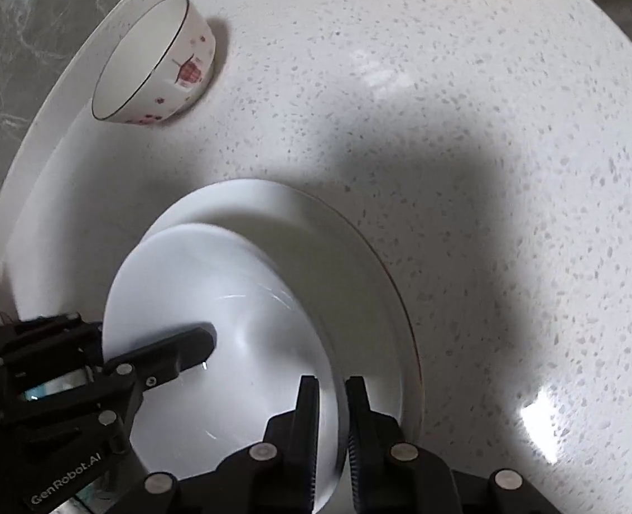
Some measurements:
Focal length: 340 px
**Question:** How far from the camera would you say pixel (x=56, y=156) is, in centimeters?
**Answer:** 40.1 cm.

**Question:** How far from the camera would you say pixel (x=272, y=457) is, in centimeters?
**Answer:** 7.0 cm.

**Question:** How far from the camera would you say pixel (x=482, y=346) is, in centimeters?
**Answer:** 13.5 cm.

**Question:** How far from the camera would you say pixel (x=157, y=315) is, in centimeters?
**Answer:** 14.7 cm.

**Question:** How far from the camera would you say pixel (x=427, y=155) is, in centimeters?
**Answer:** 16.1 cm.

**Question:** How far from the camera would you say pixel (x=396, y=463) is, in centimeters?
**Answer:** 6.6 cm.

